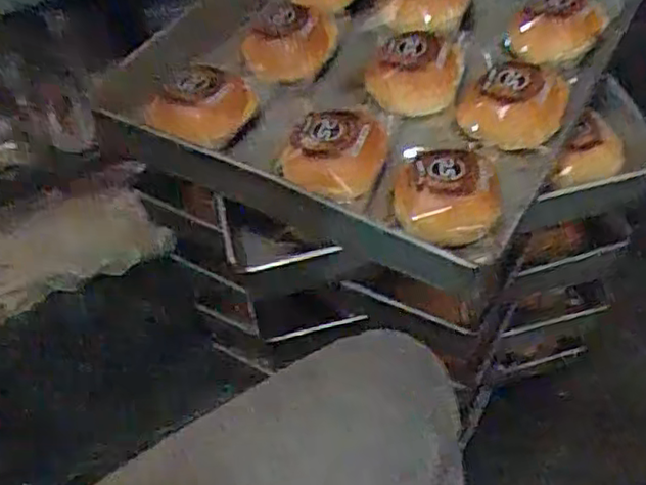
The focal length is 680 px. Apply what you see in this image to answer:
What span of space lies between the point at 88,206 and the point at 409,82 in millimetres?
630

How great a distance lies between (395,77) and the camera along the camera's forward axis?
630mm

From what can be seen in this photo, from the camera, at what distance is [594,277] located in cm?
72.7

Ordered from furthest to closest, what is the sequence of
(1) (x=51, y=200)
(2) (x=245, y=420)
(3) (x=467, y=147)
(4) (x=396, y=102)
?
(1) (x=51, y=200) > (4) (x=396, y=102) > (3) (x=467, y=147) > (2) (x=245, y=420)

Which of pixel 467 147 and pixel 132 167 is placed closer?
pixel 467 147

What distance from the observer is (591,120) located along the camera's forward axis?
612 millimetres

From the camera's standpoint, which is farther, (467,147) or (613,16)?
(613,16)

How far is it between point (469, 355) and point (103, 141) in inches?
16.98

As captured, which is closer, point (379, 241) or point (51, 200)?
point (379, 241)

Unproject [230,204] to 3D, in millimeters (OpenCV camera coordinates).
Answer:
(-86, -36, 639)

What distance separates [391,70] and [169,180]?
245 millimetres

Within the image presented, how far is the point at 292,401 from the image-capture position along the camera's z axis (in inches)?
18.87

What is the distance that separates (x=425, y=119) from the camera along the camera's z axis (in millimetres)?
648

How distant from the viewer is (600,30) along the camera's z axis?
0.654 m

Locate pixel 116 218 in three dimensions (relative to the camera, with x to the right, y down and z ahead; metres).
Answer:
(-0.326, -0.038, 1.099)

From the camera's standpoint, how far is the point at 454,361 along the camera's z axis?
67.3 cm

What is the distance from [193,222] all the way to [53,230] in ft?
1.586

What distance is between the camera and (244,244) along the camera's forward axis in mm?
674

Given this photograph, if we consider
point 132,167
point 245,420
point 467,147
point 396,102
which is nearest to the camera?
point 245,420

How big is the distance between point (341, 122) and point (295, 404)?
247mm

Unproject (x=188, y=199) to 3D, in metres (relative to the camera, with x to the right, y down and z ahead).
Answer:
(-0.134, -0.044, 0.692)

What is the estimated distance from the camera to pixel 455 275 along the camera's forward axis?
58.9cm

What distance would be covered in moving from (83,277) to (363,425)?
819 millimetres
